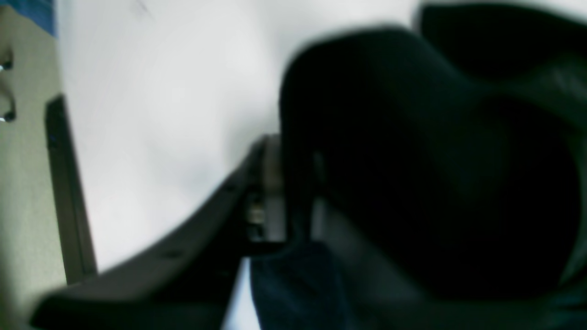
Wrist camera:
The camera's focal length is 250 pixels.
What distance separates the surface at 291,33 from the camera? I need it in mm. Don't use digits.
one hundred thirty-seven millimetres
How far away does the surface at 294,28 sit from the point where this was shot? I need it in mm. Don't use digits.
one hundred thirty-seven millimetres
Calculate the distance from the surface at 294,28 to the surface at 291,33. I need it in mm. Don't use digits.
three millimetres
